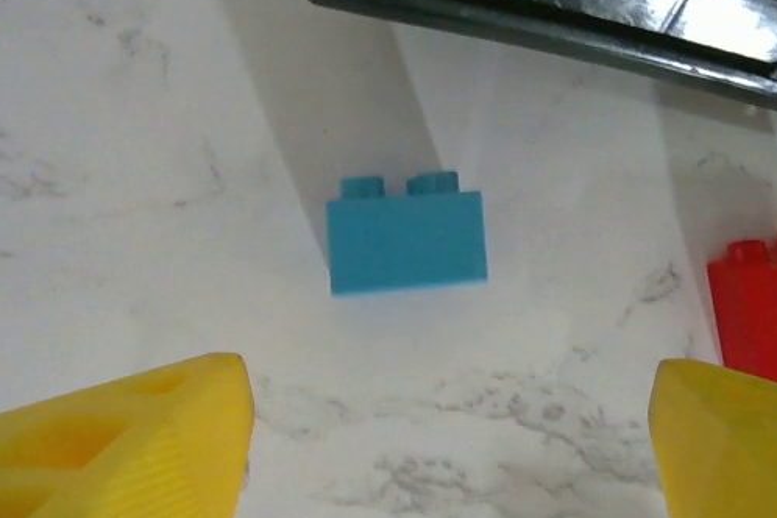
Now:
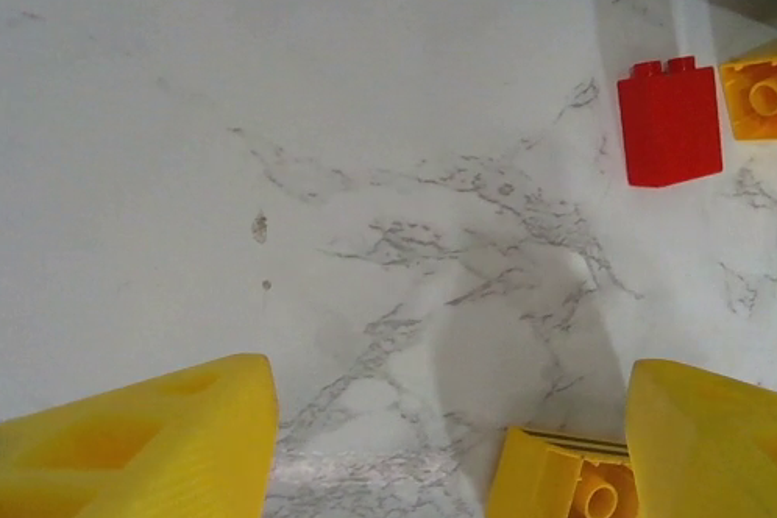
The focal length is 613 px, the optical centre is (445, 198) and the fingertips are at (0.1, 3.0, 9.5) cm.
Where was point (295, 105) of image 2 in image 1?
[284, 327]
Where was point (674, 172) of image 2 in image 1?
out of view
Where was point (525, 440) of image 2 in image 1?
out of view
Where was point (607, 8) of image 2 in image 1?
[690, 173]
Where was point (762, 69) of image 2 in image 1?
out of view
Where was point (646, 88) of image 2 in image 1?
[748, 272]
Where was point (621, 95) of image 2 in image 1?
[713, 282]
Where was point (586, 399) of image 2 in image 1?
out of view
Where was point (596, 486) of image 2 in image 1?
out of view
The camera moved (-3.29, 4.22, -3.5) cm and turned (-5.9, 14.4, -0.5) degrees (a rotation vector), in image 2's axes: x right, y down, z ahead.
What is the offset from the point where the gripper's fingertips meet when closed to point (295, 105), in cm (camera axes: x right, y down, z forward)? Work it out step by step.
Match in image 1: (284, 327)
Lens distortion: small
Without the rotation = (284, 327) rotated by (5.9, -14.4, 0.5) degrees = (107, 270)
Shift in x = 107 - 295 = -188 px
Pixels from centre = 107 - 445 = -338 px
Depth = (focal length * move right - pixels from centre * move ahead) / shift = (613 * (-3.29) - (-338) * (-3.5)) / (-188) = (-2016.77 - 1183) / (-188) = -3199.77 / (-188) = 17.0 cm
Right of the camera = (x - centre x) * depth / focal length = (295 - 445) * 17.0 / 613 = -4.2 cm
Down from the camera = (y - centre y) * depth / focal length = (105 - 198) * 17.0 / 613 = -2.6 cm
From the fingertips = (right, down, depth) - fingertips = (-4.2, -2.6, 17.0) - (0.1, 3.0, 9.5) = (-4.3, -5.6, 7.5) cm
Between the fingers? no
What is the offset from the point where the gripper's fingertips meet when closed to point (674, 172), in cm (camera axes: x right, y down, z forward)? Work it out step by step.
Match in image 1: out of view, so can't triangulate
Depth ~ 21.0 cm
Right of the camera = (x - centre x) * depth / focal length = (674 - 445) * 21.0 / 613 = 7.8 cm
Down from the camera = (y - centre y) * depth / focal length = (172 - 198) * 21.0 / 613 = -0.9 cm
From the fingertips = (right, down, depth) - fingertips = (7.8, -0.9, 21.0) - (0.1, 3.0, 9.5) = (7.7, -3.9, 11.5) cm
Between the fingers? no
